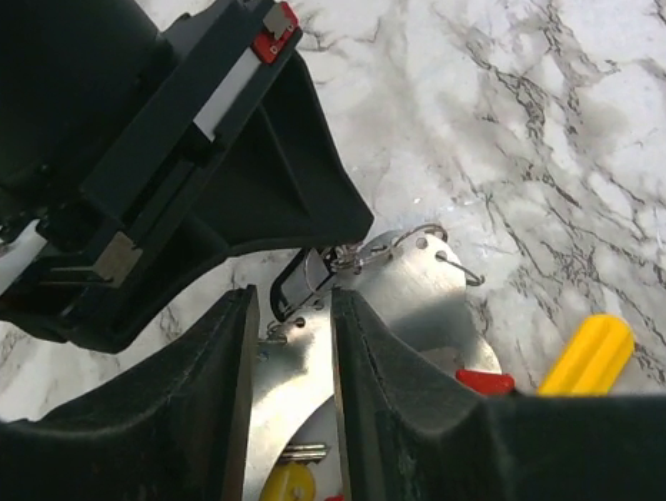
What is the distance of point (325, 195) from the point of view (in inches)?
7.70

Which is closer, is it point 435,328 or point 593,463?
point 593,463

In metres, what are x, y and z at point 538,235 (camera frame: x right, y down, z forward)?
(0.085, -0.006, 0.235)

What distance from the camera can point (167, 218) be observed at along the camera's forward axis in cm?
12.9

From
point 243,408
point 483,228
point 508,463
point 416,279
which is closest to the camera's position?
point 508,463

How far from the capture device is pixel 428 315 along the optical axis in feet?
0.679

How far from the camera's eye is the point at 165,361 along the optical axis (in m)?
0.094

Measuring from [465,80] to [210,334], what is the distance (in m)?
0.214

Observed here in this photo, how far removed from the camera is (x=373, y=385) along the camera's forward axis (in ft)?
0.272

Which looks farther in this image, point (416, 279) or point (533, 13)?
point (533, 13)

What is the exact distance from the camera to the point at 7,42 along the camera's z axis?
10.7 centimetres

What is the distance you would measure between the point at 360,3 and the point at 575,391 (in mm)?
234

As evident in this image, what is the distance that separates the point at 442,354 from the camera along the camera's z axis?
20.8 centimetres

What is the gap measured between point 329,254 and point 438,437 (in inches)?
7.17

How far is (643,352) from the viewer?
207mm

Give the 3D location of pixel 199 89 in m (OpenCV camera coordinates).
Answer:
(-0.030, -0.037, 0.125)

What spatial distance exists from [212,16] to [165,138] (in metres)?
0.037

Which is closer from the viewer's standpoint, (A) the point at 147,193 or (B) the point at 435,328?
(A) the point at 147,193

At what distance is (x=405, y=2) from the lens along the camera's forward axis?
306 mm

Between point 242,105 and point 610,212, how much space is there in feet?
0.539

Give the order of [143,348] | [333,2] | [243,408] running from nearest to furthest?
[243,408] → [143,348] → [333,2]

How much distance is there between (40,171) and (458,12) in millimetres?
241

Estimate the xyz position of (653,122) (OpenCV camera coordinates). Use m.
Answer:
(0.136, -0.054, 0.238)
